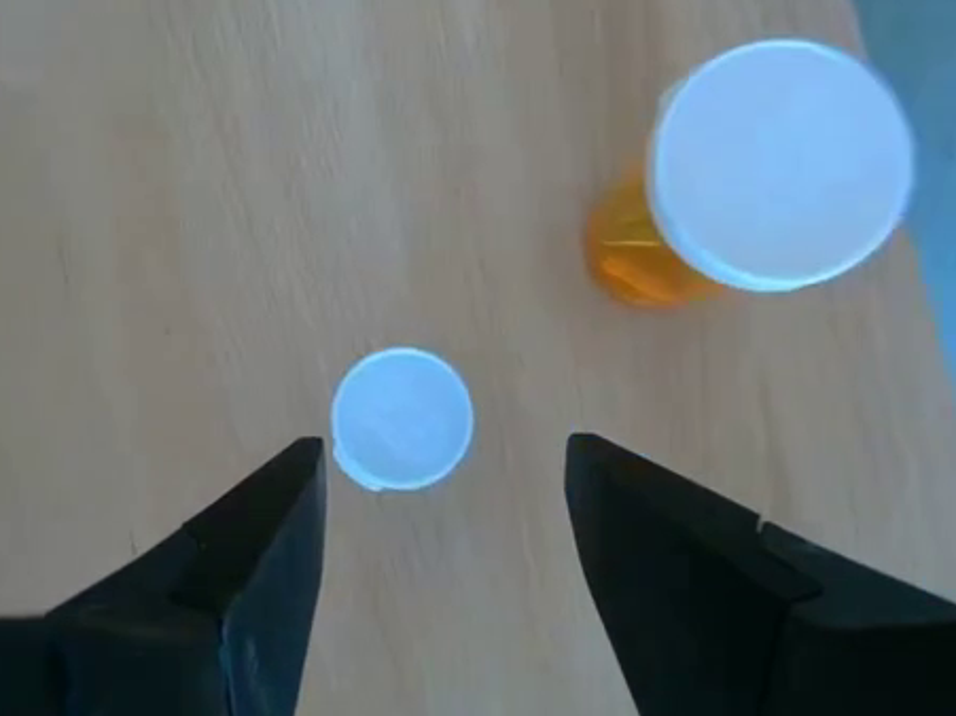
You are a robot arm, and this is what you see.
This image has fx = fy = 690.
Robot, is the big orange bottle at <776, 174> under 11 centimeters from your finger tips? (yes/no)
Yes.
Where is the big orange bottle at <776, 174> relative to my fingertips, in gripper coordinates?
Right by 5.7 centimeters, up by 4.4 centimeters and forward by 2.3 centimeters.
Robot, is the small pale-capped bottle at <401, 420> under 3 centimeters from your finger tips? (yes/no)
Yes.
